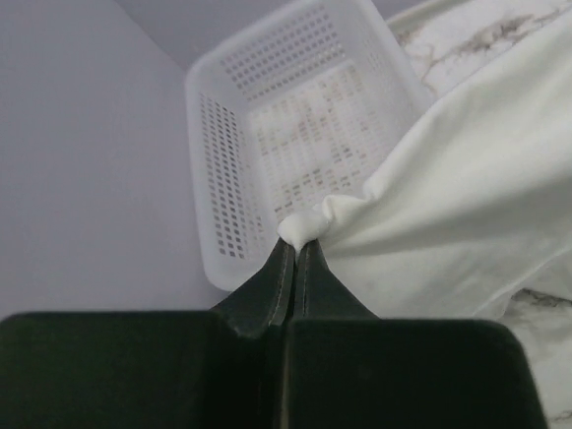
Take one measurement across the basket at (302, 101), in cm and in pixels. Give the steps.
Physical size ≈ 27.7 cm
Edges: (194, 192), (393, 37)
Apparent size = √((393 - 194)² + (192 - 37)²) = 252 px
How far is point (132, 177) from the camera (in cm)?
40.3
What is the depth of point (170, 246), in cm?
42.0
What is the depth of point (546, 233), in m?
0.192
